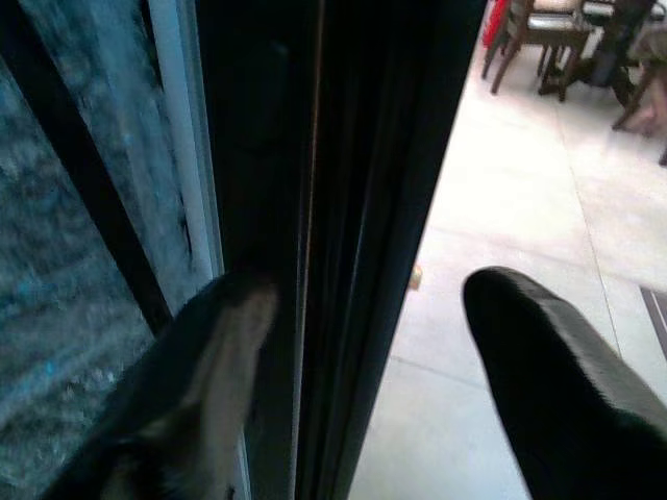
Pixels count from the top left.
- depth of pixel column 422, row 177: 10.0 cm
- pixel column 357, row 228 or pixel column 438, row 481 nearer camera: pixel column 357, row 228
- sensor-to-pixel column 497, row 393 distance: 8.6 cm
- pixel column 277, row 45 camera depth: 7.8 cm
